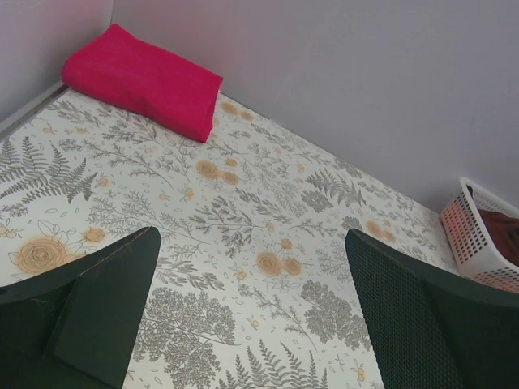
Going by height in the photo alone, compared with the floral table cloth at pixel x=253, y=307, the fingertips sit higher.
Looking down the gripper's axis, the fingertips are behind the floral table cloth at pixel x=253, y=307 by 7.0 centimetres.
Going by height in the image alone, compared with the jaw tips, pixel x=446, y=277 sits lower.
